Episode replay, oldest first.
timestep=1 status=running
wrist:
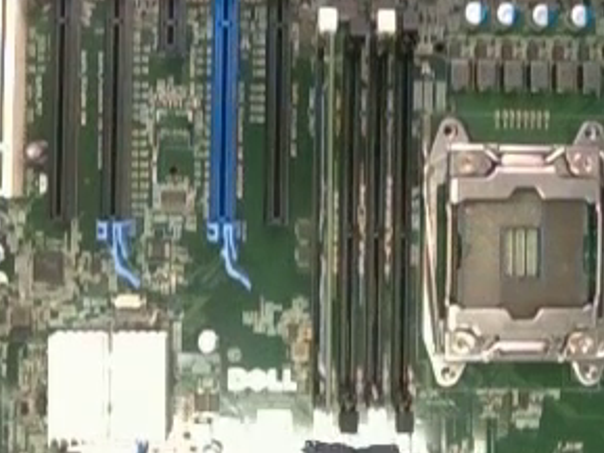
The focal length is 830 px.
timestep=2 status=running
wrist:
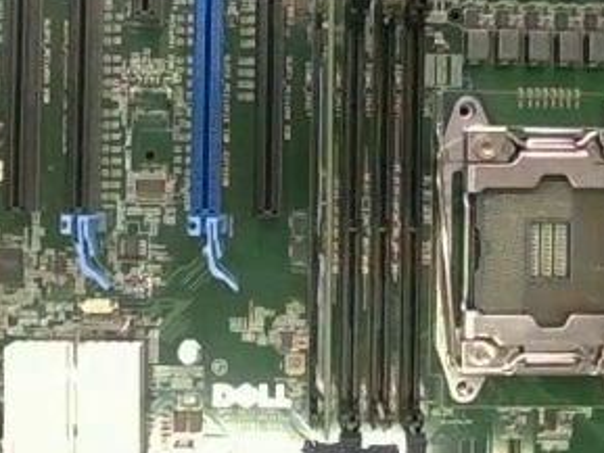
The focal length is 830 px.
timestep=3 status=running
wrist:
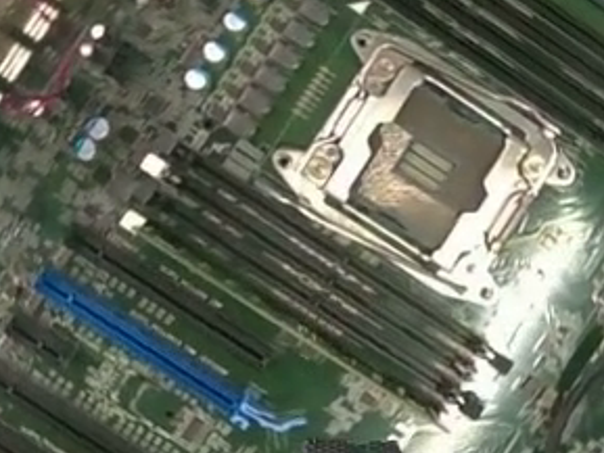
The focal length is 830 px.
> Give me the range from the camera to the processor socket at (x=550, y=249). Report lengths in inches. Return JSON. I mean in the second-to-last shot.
{"estimate_in": 11.0}
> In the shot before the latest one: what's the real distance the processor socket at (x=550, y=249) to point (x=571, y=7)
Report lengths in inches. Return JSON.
{"estimate_in": 3.3}
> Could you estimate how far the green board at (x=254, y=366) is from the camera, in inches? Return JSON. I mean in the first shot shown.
{"estimate_in": 12.8}
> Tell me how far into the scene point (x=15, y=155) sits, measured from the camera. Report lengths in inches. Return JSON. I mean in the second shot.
{"estimate_in": 10.6}
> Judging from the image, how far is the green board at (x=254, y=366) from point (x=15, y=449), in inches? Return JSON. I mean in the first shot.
{"estimate_in": 3.8}
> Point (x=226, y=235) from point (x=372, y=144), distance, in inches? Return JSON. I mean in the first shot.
{"estimate_in": 2.6}
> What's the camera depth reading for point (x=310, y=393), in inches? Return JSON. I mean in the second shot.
{"estimate_in": 11.2}
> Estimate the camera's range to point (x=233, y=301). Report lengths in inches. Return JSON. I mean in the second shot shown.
{"estimate_in": 11.1}
